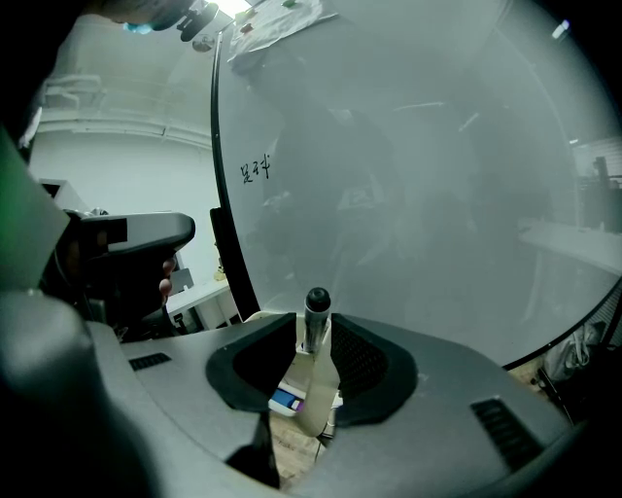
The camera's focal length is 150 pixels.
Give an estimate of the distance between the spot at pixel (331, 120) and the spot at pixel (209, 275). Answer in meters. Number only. 2.346
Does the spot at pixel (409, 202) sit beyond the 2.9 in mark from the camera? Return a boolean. True
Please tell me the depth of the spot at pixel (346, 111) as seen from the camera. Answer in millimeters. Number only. 109
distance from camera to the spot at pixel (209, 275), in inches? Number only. 72.6
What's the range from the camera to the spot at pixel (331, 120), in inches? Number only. 4.6
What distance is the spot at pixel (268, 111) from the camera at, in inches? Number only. 5.4
